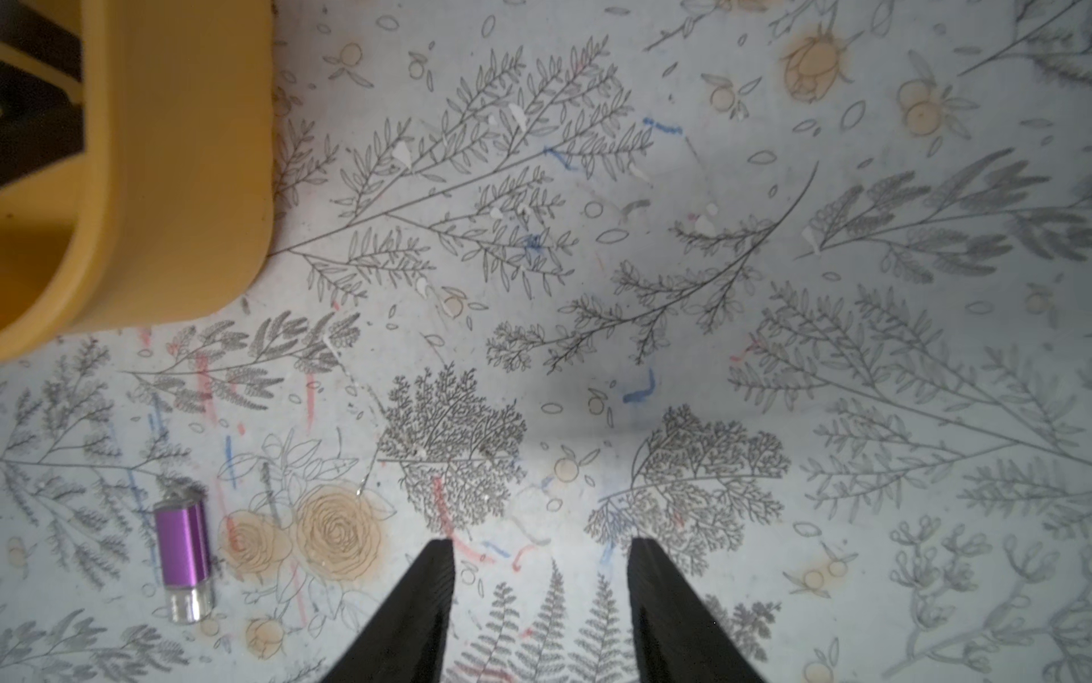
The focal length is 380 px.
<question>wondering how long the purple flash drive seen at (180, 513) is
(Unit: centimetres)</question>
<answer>~5 cm</answer>
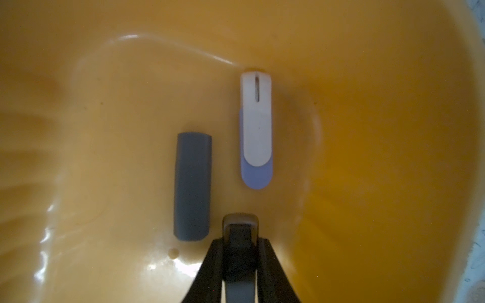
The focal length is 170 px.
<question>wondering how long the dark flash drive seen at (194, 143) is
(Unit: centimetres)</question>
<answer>~5 cm</answer>
